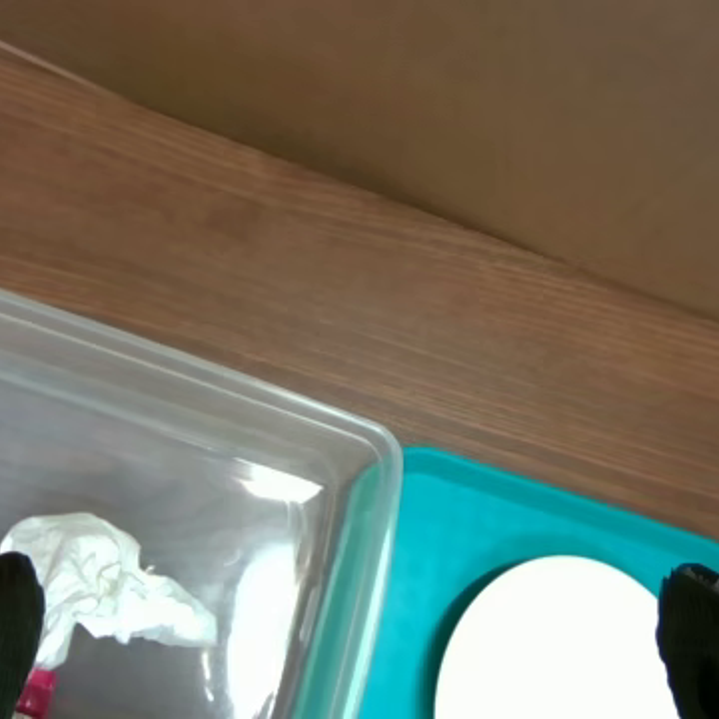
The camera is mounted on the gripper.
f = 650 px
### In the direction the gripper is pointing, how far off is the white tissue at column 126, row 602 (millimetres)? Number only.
163

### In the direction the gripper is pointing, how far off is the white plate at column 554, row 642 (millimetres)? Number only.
221

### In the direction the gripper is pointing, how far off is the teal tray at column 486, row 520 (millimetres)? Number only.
270

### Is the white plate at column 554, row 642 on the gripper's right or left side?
right

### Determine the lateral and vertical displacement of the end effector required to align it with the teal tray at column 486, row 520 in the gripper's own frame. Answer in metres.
right: 0.088, then down: 0.212

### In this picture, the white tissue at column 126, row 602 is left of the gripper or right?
left

